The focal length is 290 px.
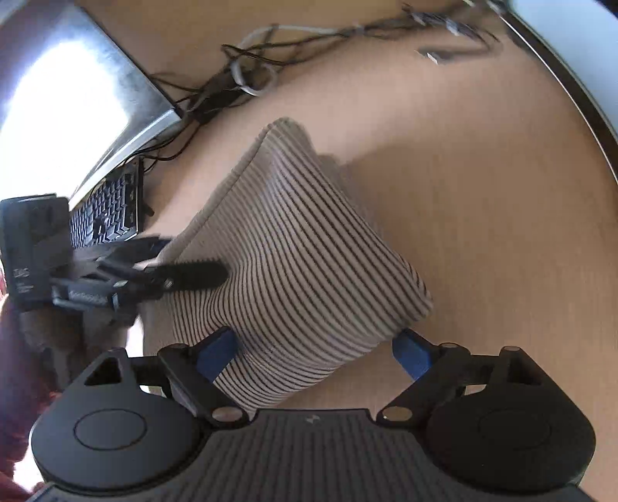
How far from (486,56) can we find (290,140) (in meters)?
0.28

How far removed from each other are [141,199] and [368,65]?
40.8 centimetres

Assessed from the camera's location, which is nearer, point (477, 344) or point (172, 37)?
point (477, 344)

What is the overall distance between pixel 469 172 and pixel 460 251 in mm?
69

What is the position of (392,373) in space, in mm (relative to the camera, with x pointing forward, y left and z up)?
(184, -51, -76)

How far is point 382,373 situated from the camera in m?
0.19

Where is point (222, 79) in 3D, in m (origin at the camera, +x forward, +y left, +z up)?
(0.362, 0.147, 0.285)

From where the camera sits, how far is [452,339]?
17.0 centimetres

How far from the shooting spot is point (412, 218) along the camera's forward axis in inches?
8.32

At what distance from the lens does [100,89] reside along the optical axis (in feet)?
0.66

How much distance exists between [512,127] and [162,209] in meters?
0.46

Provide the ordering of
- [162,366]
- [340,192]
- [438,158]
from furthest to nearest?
[438,158], [340,192], [162,366]

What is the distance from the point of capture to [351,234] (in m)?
0.13

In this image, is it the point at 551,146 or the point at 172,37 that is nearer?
the point at 551,146

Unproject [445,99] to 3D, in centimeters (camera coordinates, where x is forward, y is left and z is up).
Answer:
(23.2, -12.7, 16.3)

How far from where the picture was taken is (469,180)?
0.20 metres

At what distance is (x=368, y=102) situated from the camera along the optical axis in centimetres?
27.2

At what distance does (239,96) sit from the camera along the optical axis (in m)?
0.39

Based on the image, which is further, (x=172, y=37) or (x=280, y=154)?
(x=172, y=37)

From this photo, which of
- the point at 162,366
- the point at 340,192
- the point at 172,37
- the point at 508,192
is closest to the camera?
the point at 162,366

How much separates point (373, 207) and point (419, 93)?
0.15 m

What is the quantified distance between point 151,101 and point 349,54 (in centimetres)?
26.3

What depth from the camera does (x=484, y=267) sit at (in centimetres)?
17.5
